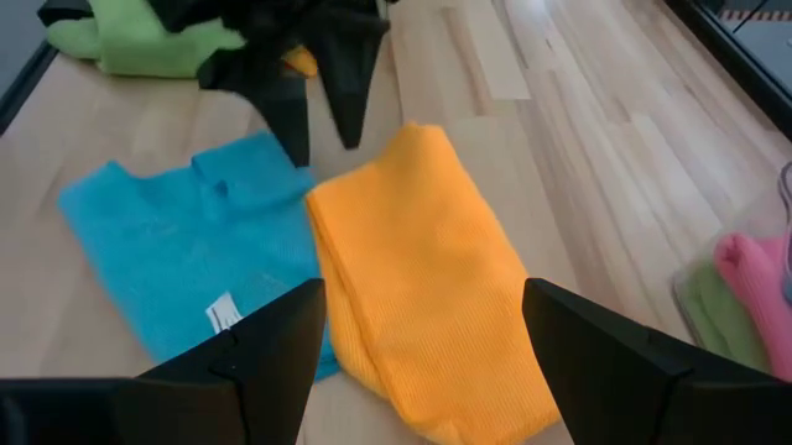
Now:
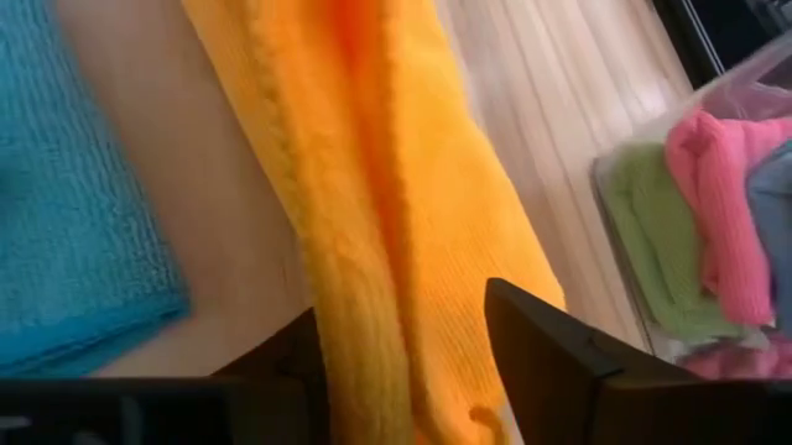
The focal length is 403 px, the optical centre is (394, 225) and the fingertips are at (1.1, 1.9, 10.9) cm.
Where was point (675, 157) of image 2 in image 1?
[721, 267]
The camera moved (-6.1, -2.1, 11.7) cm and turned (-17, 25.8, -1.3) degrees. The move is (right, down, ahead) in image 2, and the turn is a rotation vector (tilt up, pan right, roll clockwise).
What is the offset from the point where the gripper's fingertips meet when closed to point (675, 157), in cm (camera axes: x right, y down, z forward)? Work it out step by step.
Match in image 1: (721, 267)
Lens distortion: small
Without the rotation = (721, 267) rotated by (17, -25.8, 1.3) degrees = (491, 152)
Shift in x = 491 - 675 = -184 px
Pixels from centre = 491 - 394 = 97 px
Depth = (focal length * move right - pixels from centre * move ahead) / shift = (403 * (-6.1) - 97 * 11.7) / (-184) = (-2458.3 - 1134.9) / (-184) = -3593.2 / (-184) = 19.5 cm
Right of the camera ≈ 13.8 cm
Down from the camera ≈ -3.3 cm
From the fingertips = (right, down, depth) - fingertips = (13.8, -3.3, 19.5) - (1.1, 1.9, 10.9) = (12.7, -5.2, 8.6) cm
Between the fingers? no
